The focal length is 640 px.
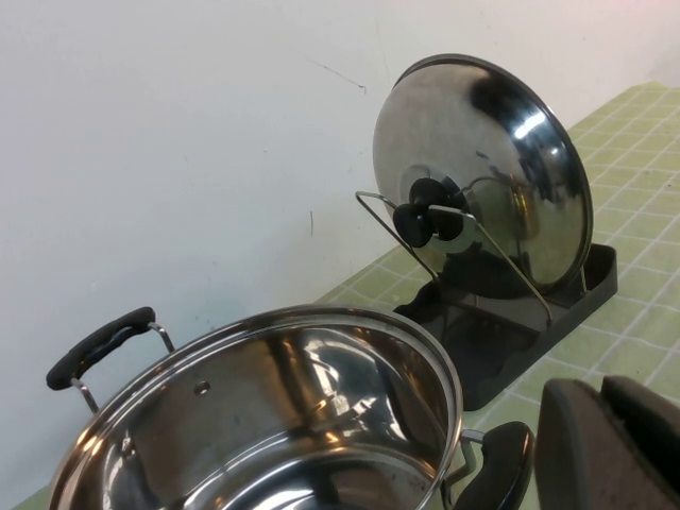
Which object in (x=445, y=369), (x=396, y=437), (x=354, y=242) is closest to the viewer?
(x=445, y=369)

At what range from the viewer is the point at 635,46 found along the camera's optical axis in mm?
996

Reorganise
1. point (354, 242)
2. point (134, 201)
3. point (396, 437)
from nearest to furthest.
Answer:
1. point (396, 437)
2. point (134, 201)
3. point (354, 242)

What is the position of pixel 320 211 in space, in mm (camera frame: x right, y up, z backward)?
(-17, 56, -686)

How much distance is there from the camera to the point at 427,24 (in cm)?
70.8

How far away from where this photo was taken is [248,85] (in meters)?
0.588

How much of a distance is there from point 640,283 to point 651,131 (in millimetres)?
371

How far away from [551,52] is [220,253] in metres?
0.544

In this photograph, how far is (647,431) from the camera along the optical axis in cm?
9.1

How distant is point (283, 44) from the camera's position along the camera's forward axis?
1.965 feet

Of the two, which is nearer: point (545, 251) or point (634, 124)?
point (545, 251)

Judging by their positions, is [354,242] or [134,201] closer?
[134,201]

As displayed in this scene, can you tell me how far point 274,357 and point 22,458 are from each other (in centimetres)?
26.3

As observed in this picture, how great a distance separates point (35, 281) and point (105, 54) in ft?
0.615

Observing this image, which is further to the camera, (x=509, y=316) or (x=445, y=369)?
(x=509, y=316)

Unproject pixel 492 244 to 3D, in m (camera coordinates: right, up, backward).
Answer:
(0.120, 0.015, -0.494)

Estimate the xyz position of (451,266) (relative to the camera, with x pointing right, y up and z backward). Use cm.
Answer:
(10.0, -0.2, -55.9)

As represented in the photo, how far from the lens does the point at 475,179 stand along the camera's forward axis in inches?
18.52

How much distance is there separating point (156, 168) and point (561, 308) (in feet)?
1.242

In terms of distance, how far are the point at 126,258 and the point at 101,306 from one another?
47 mm

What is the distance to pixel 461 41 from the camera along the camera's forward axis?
0.750m

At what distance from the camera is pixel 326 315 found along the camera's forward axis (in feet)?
1.434

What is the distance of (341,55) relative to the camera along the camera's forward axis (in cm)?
64.6
